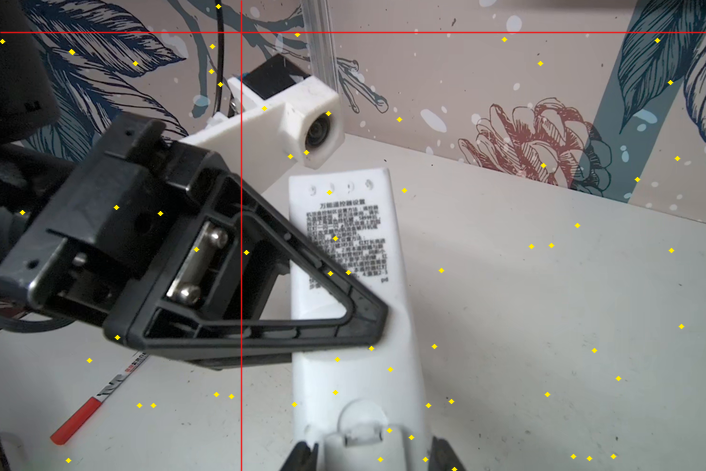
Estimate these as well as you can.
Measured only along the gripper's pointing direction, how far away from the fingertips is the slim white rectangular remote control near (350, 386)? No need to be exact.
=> 2 cm
